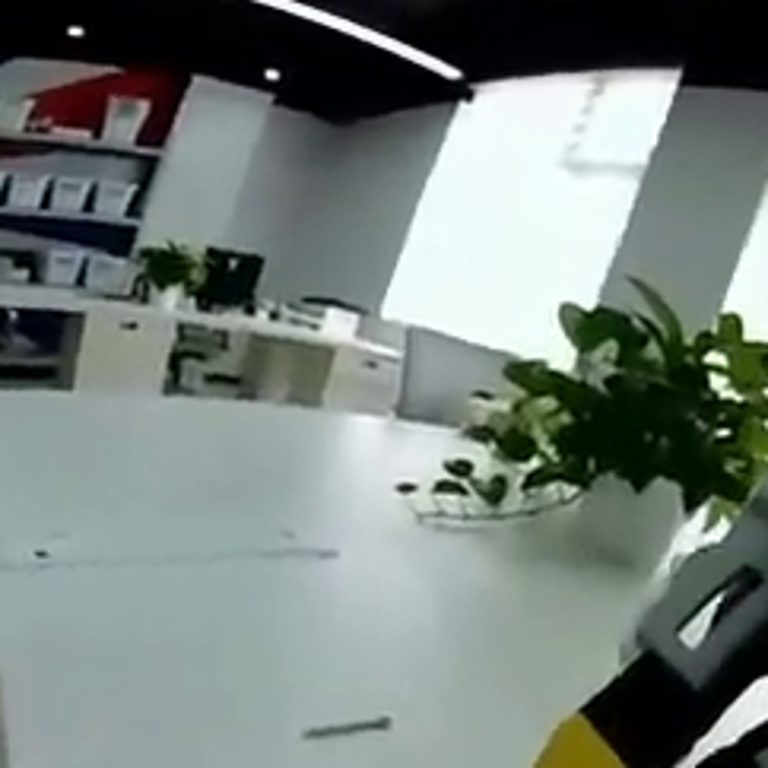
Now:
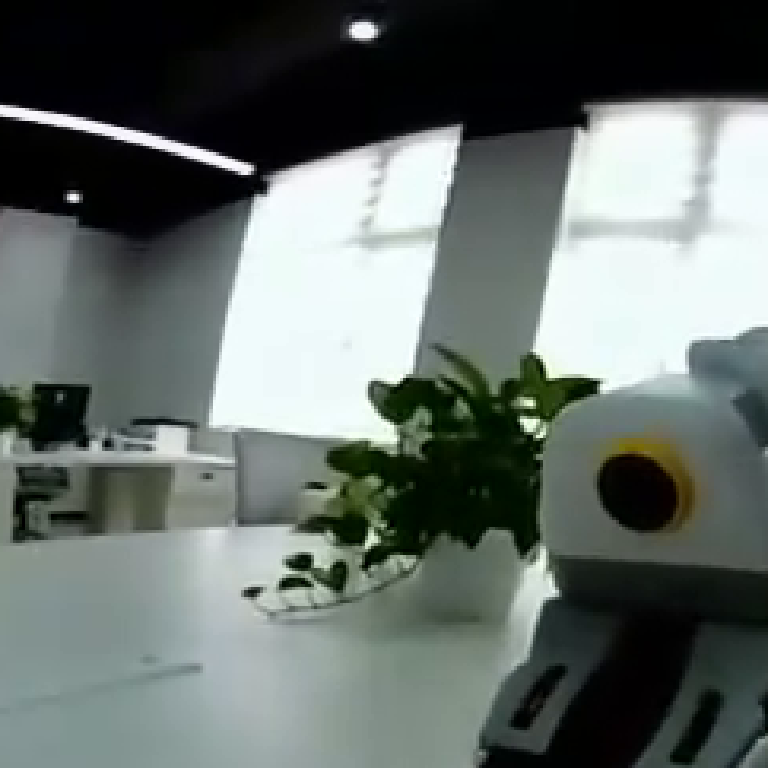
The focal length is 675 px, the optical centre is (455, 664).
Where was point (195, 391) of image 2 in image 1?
[371, 281]
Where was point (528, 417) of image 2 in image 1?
[717, 374]
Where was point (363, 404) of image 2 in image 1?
[549, 324]
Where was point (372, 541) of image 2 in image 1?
[536, 463]
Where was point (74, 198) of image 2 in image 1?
[273, 75]
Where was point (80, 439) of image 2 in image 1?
[247, 307]
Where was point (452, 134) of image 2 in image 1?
[670, 78]
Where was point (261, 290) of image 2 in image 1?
[454, 194]
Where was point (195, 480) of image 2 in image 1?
[358, 366]
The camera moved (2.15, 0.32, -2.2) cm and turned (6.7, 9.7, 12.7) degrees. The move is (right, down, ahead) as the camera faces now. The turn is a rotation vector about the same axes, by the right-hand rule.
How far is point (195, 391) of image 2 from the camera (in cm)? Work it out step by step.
Match in image 1: (371, 281)
Lens distortion: too large to triangulate
Depth ≈ 428.2 cm
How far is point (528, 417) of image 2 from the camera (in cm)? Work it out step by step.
Match in image 1: (717, 374)
Lens distortion: too large to triangulate
Depth ≈ 84.8 cm
